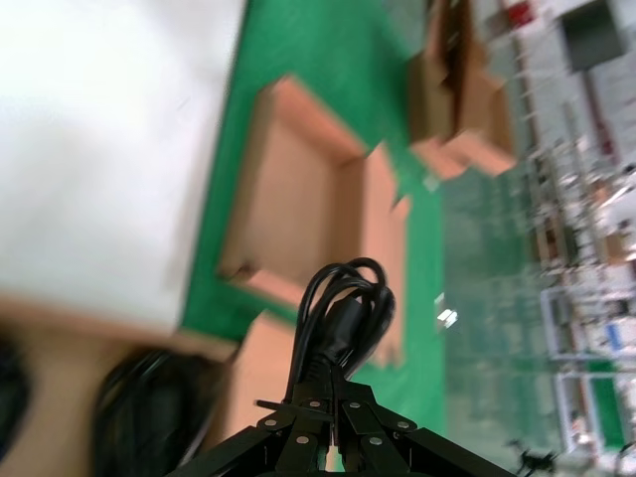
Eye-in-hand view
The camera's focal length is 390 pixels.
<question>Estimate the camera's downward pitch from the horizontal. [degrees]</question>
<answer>around 37 deg</answer>
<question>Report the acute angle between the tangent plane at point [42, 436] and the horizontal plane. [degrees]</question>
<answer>around 3 deg</answer>
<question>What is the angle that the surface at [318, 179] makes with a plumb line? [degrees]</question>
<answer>around 89 deg</answer>
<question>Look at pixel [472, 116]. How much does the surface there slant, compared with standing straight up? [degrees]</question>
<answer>around 6 deg</answer>
